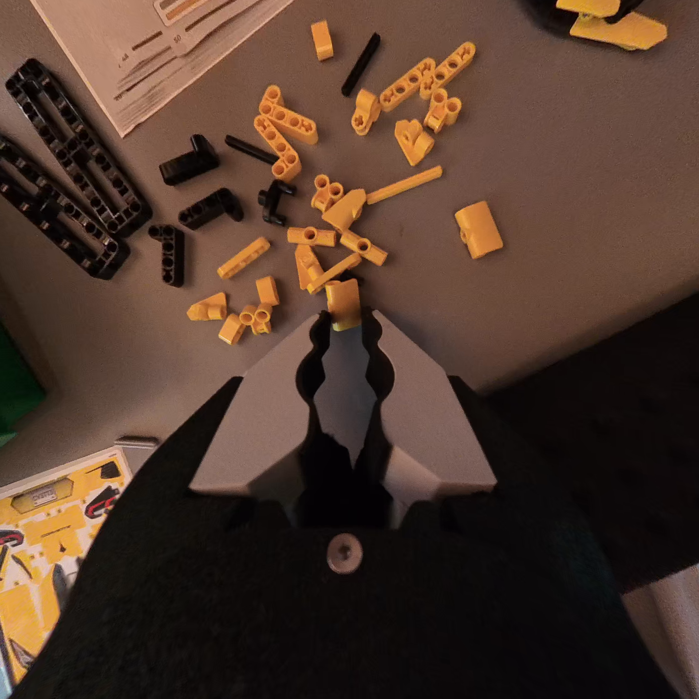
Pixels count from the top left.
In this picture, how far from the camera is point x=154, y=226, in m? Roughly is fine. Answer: 0.15 metres.
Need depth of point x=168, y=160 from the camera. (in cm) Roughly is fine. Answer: 16 centimetres.
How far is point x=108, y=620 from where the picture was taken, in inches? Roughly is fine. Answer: 2 inches.
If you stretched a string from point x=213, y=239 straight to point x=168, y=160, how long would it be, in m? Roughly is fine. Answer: 0.05 metres.
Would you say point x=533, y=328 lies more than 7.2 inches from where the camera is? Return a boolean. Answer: False
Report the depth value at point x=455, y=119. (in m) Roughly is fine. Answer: 0.15 metres.
